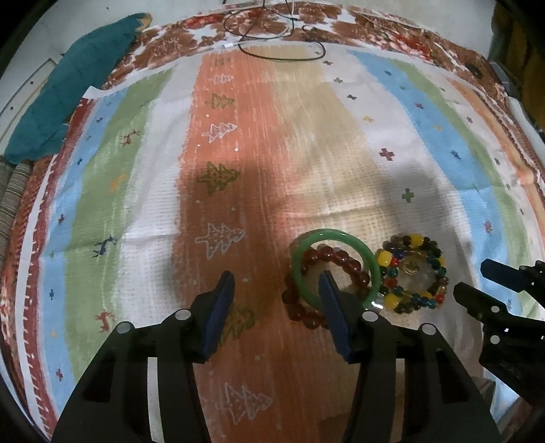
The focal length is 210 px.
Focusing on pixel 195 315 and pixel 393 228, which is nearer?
pixel 195 315

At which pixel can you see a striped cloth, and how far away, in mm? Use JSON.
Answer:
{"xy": [238, 153], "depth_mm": 208}

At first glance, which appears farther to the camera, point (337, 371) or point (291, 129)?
point (291, 129)

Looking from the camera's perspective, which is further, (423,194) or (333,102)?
(333,102)

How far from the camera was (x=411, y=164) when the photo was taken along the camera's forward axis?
0.203m

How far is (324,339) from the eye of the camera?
5.54 inches

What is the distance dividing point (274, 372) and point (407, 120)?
1.130 ft

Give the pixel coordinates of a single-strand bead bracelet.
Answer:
(306,296)

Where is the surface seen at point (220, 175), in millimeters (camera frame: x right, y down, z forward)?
(-55, -49, 197)

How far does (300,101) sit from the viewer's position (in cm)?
24.3

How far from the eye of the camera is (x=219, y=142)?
21.4 centimetres

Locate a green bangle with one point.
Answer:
[336,266]

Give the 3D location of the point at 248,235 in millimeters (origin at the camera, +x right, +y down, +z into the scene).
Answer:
(-23, 9, 173)

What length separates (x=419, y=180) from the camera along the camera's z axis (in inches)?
7.64

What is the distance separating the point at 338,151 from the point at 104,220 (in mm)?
275

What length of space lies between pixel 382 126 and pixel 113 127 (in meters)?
0.415

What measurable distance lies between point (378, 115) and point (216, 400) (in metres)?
0.363

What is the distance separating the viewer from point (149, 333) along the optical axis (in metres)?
0.067

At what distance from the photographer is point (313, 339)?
14.1cm

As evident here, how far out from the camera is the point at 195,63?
0.305 meters
